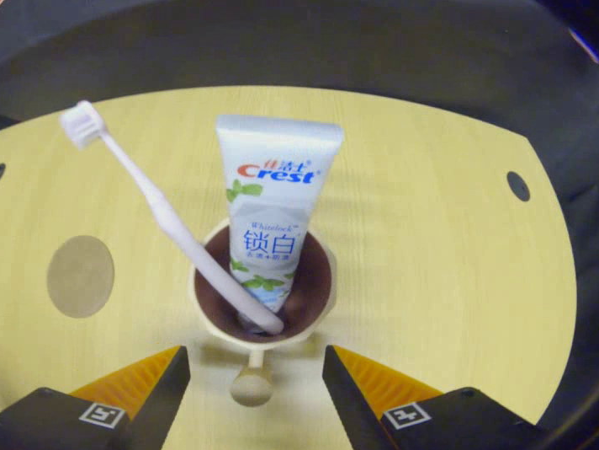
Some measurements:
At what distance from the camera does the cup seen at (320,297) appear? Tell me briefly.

Roughly 5.7 inches.

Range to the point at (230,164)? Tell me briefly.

Estimated at 3.9 inches.

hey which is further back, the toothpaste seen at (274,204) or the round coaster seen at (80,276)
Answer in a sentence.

The round coaster is more distant.

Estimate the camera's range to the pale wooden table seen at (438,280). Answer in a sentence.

The pale wooden table seen at (438,280) sits about 9.8 inches away.

